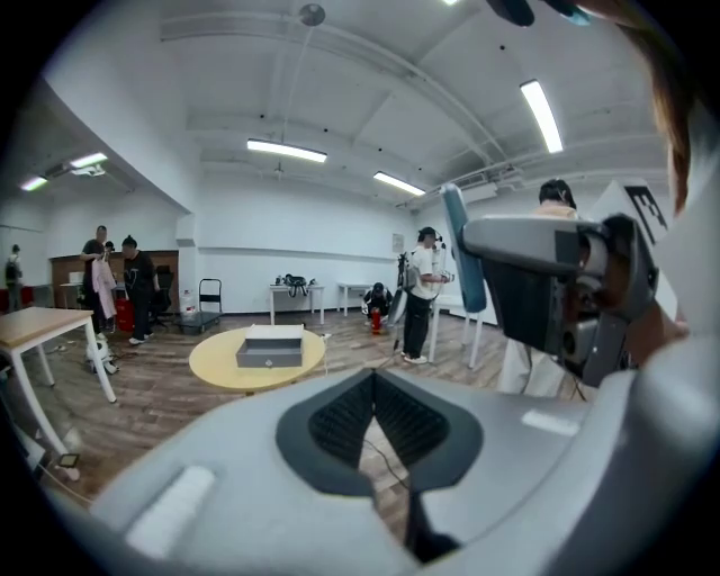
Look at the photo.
> Identify the one closer to the camera: the spot at pixel (288, 257) or the round yellow table at (215, 367).
the round yellow table at (215, 367)
> how far the spot at pixel (290, 268) from the round yellow table at (215, 367)
(in m)
approximately 3.12 m
> Depth-wise, which is further back, the spot at pixel (349, 289) or the spot at pixel (281, 309)?
the spot at pixel (349, 289)
> Is the spot at pixel (312, 191) nearer than 6 m to the camera or not? Return a boolean.
true
> Please tell me the depth of the spot at pixel (441, 151) as seen from the camera. (in m)
approximately 2.34 m
> What's the depth to the spot at pixel (290, 268)? (in m)
approximately 3.30 m
> Distance of the spot at pixel (408, 213) from the lens? (in m)
approximately 4.54 m
> Let me check the distance from the spot at pixel (312, 191) to the spot at pixel (408, 213). (in m)
approximately 2.70 m
